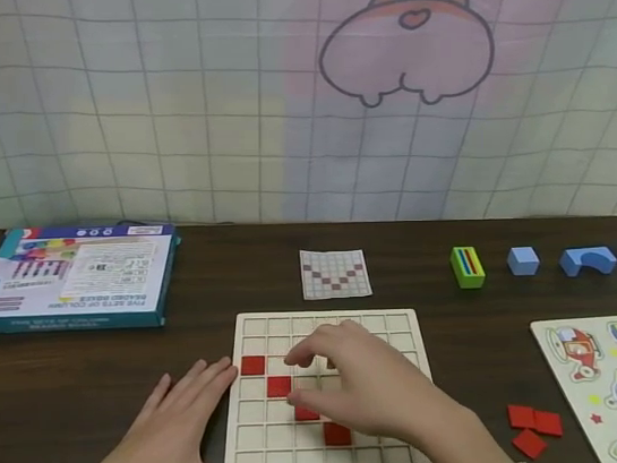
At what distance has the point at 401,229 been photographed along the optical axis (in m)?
0.879

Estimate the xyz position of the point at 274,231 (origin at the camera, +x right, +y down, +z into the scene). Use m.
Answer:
(-0.051, -0.001, 0.871)

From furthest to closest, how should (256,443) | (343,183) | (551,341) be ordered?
1. (343,183)
2. (551,341)
3. (256,443)

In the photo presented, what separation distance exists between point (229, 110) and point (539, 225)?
520mm

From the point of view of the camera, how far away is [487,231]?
34.25 inches

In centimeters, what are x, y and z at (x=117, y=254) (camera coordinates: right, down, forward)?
(-25.6, 3.3, 76.9)

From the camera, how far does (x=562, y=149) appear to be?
793mm

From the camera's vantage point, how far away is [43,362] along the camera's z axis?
0.673 metres

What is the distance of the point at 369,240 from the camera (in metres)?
0.852

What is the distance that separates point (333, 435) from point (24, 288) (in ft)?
1.391

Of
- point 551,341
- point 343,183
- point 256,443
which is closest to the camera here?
point 256,443

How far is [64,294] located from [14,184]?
22.6 cm

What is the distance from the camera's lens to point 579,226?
890 mm

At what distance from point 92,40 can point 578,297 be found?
714 millimetres

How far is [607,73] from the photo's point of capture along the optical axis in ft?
2.311

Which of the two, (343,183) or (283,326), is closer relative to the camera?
(283,326)

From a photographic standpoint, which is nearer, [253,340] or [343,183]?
[253,340]

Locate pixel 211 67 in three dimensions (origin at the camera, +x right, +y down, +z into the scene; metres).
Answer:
(-0.119, -0.223, 0.673)

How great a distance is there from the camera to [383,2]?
61.2 cm

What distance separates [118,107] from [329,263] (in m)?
0.368

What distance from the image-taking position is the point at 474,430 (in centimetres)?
48.7

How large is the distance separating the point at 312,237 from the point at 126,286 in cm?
27.9

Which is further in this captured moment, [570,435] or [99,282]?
[99,282]
